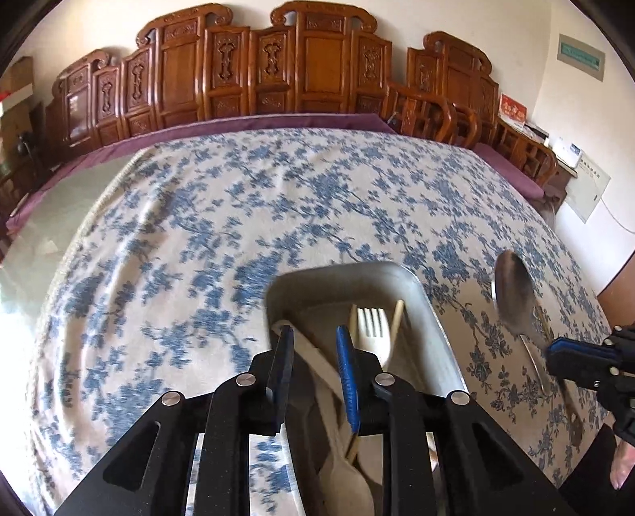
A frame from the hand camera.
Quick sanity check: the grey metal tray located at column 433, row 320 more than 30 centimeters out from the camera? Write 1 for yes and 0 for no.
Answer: 0
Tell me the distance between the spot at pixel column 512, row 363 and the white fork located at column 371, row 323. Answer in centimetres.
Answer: My estimate is 18.2 centimeters.
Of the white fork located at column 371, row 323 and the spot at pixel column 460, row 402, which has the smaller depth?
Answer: Should be the spot at pixel column 460, row 402.
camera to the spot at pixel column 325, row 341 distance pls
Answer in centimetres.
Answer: Looks like 20.2 centimeters.
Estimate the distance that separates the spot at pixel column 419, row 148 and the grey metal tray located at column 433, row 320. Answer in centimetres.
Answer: Straight line: 54.1 centimeters.
